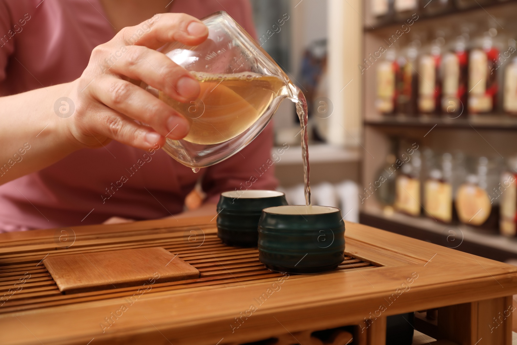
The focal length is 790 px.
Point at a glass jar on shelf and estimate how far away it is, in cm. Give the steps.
Location: (483, 74)
Edges: (480, 113), (491, 25)
Size in pixels = sqrt((491 - 480)^2 + (113 - 25)^2) = 89 px
True size ≈ 14.8 cm
Distance = focal length * true size / size in pixels = 790 * 14.8 / 89 = 131.4 cm
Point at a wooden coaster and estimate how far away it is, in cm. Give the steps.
Location: (117, 269)
Edges: (49, 272), (198, 270)
Size in pixels = sqrt((198 - 49)^2 + (272 - 270)^2) = 149 px
True size ≈ 11.0 cm
Distance = focal length * true size / size in pixels = 790 * 11.0 / 149 = 58.3 cm
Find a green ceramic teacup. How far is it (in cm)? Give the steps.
Location: (301, 238)
Edges: (258, 238), (344, 238)
Size in pixels = 344 - 258 = 86 px
True size ≈ 6.3 cm
Distance = focal length * true size / size in pixels = 790 * 6.3 / 86 = 57.9 cm
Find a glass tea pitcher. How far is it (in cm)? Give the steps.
Location: (224, 93)
Edges: (196, 171), (243, 28)
Size in pixels = sqrt((243 - 196)^2 + (171 - 28)^2) = 151 px
True size ≈ 11.3 cm
Distance = focal length * true size / size in pixels = 790 * 11.3 / 151 = 59.1 cm
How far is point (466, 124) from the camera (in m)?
1.342
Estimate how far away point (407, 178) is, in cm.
157.6
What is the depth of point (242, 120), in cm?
61.7
